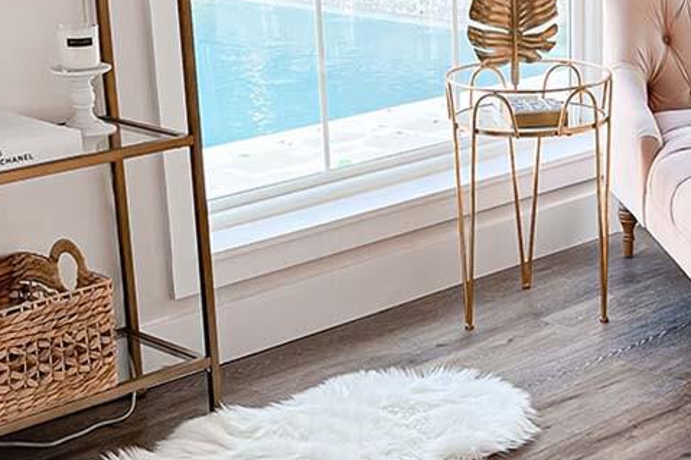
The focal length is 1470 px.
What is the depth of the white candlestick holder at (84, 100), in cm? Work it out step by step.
Edges: (81, 68), (89, 138)
Physical span ≈ 14.5 cm
Apparent span = sqrt((89 - 81)^2 + (138 - 68)^2) = 70 px
Depth = focal length * physical span / apparent span = 1470 * 14.5 / 70 = 304.5 cm
